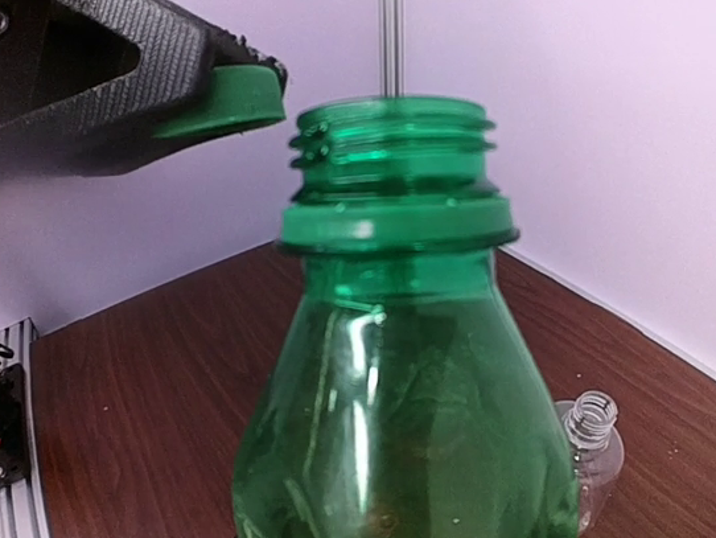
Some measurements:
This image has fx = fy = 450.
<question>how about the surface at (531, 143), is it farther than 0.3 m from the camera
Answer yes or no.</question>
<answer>yes</answer>
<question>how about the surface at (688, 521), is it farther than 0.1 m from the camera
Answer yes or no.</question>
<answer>yes</answer>
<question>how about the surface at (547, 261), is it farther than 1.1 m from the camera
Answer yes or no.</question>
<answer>no</answer>
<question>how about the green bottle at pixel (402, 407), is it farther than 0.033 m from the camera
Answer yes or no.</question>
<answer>yes</answer>
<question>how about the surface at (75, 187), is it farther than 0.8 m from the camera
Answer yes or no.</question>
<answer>no</answer>
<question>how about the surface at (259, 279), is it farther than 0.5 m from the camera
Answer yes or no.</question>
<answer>yes</answer>
